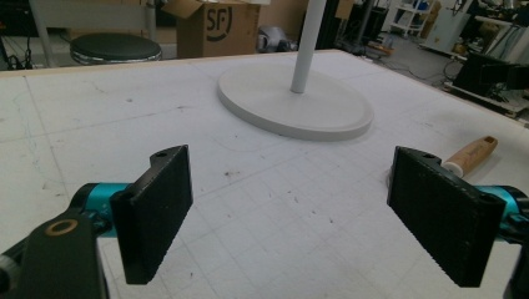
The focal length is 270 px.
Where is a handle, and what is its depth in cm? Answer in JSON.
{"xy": [472, 155], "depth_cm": 28.4}
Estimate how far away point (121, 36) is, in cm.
111.1
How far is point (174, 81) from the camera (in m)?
0.35
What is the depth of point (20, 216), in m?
0.16
